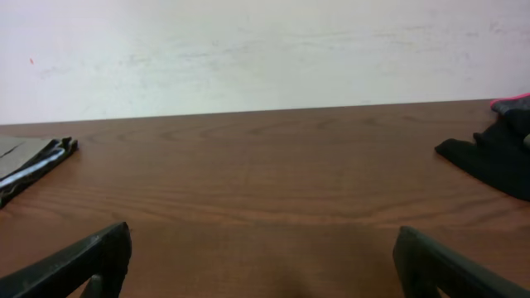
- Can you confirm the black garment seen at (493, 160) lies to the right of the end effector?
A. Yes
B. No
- A
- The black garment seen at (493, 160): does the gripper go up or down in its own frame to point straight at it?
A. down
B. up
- A
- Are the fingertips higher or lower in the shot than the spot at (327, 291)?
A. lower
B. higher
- B
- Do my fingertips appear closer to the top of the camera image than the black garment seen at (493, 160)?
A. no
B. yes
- A
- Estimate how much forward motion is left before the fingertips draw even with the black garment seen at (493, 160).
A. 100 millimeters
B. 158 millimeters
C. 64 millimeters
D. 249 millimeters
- D
